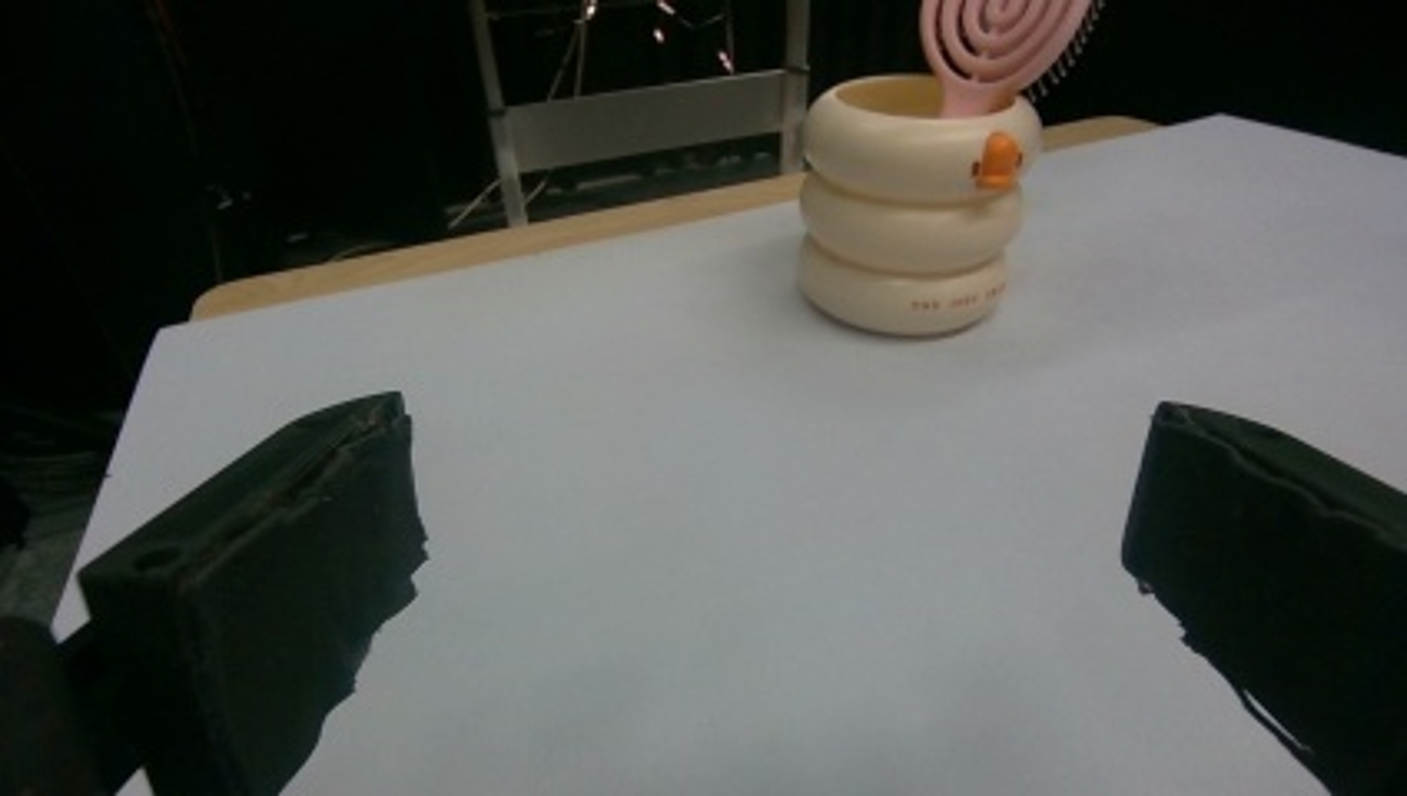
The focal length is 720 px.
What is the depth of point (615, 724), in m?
0.19
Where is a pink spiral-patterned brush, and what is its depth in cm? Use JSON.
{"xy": [1003, 44], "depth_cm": 28.2}
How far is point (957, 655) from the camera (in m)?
0.20
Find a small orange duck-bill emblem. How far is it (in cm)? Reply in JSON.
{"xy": [993, 170], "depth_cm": 28.7}
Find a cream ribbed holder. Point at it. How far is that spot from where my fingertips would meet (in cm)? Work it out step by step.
Where the fingertips would meet: at (764, 446), depth ~ 11.4 cm
Cream ribbed holder: at (910, 190), depth ~ 29.7 cm
Ahead = object depth - fingertip depth = 29.7 - 11.4 = 18.3 cm
Right of the fingertips ~ 7.6 cm
Down from the fingertips ~ -9.3 cm
Straight-line distance = sqrt(ahead**2 + right**2 + down**2) = sqrt(18.3**2 + 7.6**2 + (-9.3)**2) = 21.9 cm
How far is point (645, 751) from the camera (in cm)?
18.4
